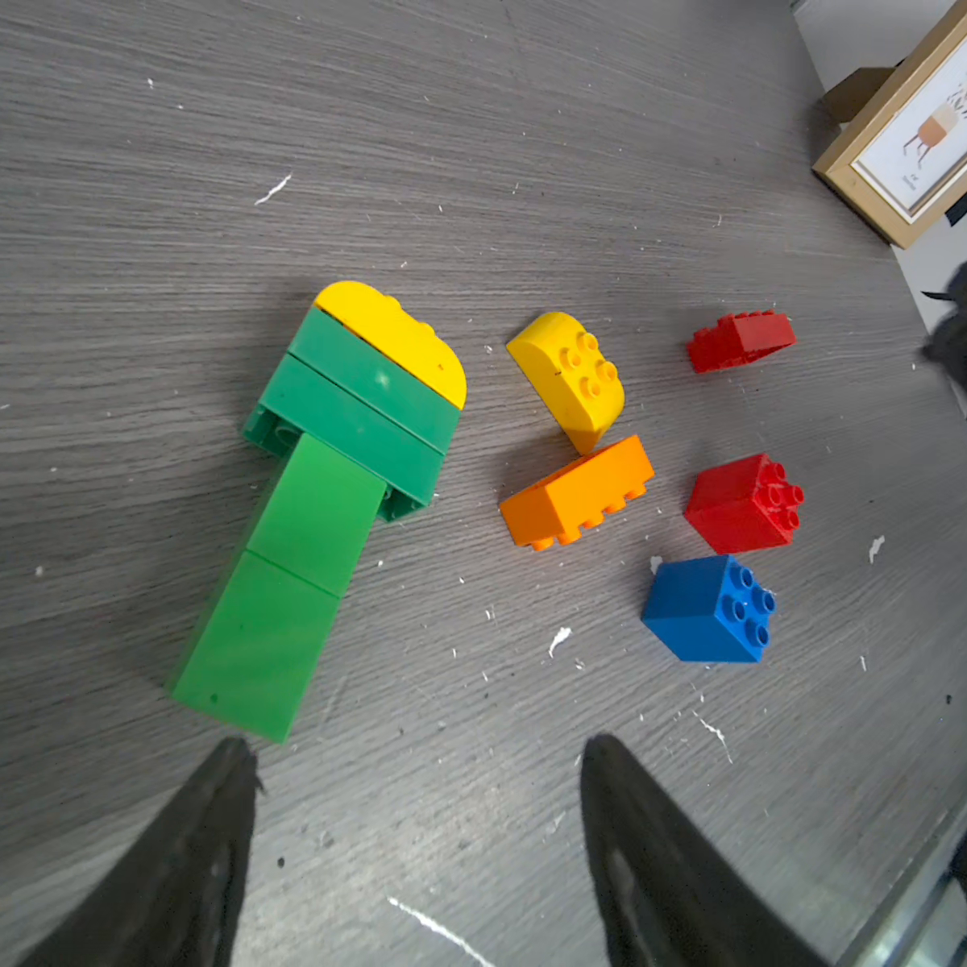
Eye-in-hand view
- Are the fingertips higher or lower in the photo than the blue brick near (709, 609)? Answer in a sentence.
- The fingertips are lower in the photo.
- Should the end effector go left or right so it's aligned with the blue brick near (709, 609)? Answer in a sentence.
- That's right.
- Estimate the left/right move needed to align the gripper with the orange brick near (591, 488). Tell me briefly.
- 2.9 inches right, roughly.
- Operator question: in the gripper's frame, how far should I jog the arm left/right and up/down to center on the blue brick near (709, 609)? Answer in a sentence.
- It's 5.0 inches right and 2.6 inches down in the gripper's frame.
